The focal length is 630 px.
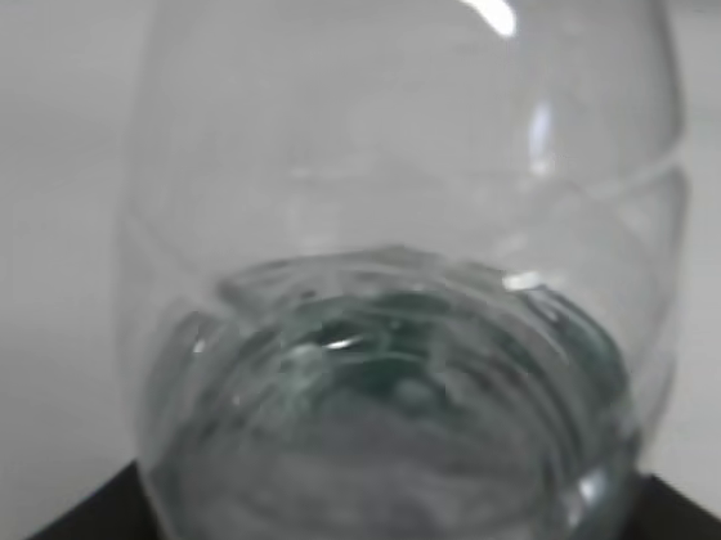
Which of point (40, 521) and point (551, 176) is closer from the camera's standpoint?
point (40, 521)

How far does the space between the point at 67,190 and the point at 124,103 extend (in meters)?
0.086

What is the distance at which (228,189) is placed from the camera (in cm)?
28.6

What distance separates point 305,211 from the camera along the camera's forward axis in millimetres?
274

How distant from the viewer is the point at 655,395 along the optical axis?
0.657 ft

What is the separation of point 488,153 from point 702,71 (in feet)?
0.580

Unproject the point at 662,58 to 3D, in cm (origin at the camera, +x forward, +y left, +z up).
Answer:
(39.5, -18.9, 13.3)

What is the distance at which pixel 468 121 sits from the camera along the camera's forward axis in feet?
1.109

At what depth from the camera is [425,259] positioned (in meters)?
0.249

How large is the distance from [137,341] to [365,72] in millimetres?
230

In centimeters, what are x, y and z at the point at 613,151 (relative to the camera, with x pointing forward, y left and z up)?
(31.5, -12.6, 5.9)

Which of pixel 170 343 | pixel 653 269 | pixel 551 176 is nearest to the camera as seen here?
pixel 170 343

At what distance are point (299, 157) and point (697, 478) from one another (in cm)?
21.2

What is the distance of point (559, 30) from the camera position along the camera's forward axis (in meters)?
0.424

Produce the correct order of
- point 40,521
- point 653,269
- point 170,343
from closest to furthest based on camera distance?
point 40,521 → point 170,343 → point 653,269

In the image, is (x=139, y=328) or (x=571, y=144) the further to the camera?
(x=571, y=144)

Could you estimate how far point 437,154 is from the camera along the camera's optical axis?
0.312 meters

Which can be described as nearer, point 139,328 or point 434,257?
point 139,328

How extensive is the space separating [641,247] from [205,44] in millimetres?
287

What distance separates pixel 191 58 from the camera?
385mm

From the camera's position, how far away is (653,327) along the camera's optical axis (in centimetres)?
22.3

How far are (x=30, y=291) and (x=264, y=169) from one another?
11.5 centimetres

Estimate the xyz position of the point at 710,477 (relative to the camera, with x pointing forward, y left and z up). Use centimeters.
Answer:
(17.9, -9.7, -5.8)
